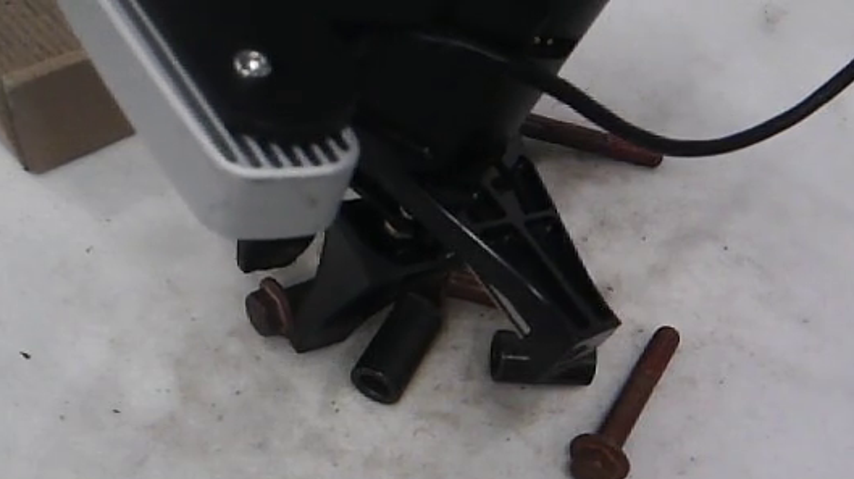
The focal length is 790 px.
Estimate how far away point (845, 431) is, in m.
0.294
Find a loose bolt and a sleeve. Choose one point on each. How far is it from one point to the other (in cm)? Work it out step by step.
Loose bolt: pixel (625, 412), depth ≈ 26.7 cm
Sleeve: pixel (394, 349), depth ≈ 25.5 cm
Offset in the image plane ≈ 7.9 cm
Depth offset = 26.7 − 25.5 = 1.2 cm
Total distance = √(offset in the image plane² + depth offset²) = √(7.9² + 1.2²) = 8.0 cm
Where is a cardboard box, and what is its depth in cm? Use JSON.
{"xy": [33, 81], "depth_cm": 24.8}
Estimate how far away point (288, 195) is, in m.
0.133
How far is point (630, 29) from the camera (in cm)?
39.5
